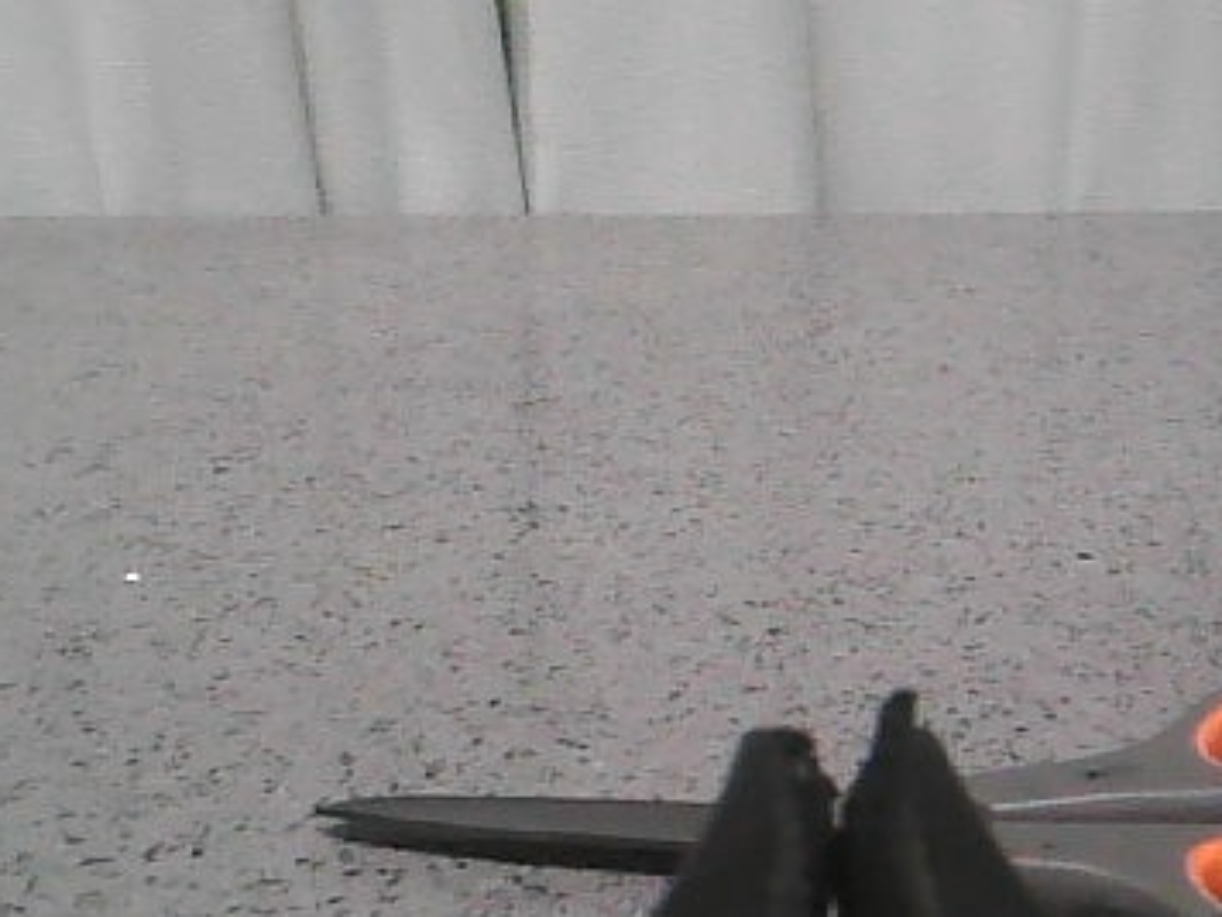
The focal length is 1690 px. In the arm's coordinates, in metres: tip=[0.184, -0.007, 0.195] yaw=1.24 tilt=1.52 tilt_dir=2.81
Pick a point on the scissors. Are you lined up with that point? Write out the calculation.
Scissors: pixel (1113, 843)
Going straight down, the gripper lands: below the picture
Offset right in the picture ~ 0.044 m
Offset up in the picture ~ 0.115 m
Picture right, in the arm's axes = (cos(yaw), sin(yaw)) = (cos(1.24), sin(1.24)) = (0.325, 0.946)
Picture up, in the arm's axes = (-sin(yaw), cos(yaw)) = (-0.946, 0.325)
Move = offset right * picture right + offset up * picture up = 0.044 * (0.325, 0.946) + 0.115 * (-0.946, 0.325) = (-0.094, 0.079) m
New position = tip + move = (0.184, -0.007) + (-0.094, 0.079) = (0.090, 0.072) m
Distance to move = sqrt((-0.094)**2 + 0.079**2) = 0.123 m
Lined up (within 0.02 m)? 0.123 >= 0.02, so no
